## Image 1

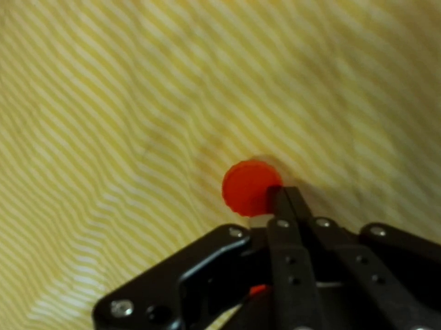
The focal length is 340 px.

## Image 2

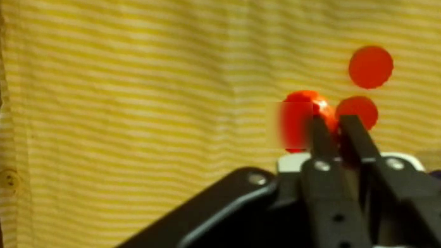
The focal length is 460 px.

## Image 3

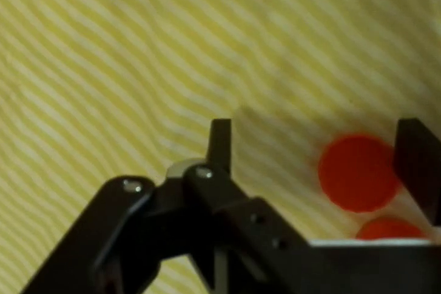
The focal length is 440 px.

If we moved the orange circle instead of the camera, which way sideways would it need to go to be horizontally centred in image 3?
left

